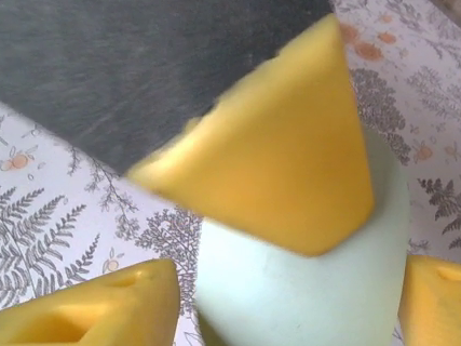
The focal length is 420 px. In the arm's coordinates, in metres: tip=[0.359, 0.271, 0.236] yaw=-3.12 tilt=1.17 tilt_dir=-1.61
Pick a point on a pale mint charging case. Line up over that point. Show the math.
Pale mint charging case: pixel (301, 301)
Spot straight below the gripper: (288, 277)
Offset right in the image ≈ 0.001 m
Offset up in the image ≈ -0.009 m
Image right, in the arm's axes = (cos(yaw), sin(yaw)) = (cos(-3.12), sin(-3.12)) = (-1.000, -0.022)
Image up, in the arm's axes = (-sin(yaw), cos(yaw)) = (0.022, -1.000)
Move = offset right × image right + offset up × image up = 0.001 × (-1.000, -0.022) + (-0.009) × (0.022, -1.000) = (-0.001, 0.009) m
Goal = tip + move = (0.359, 0.271) + (-0.001, 0.009) = (0.358, 0.280) m
Distance to move = √((-0.001)² + 0.009²) = 0.009 m
Lined up to begin with (within 0.02 m)? 0.009 < 0.02, so yes
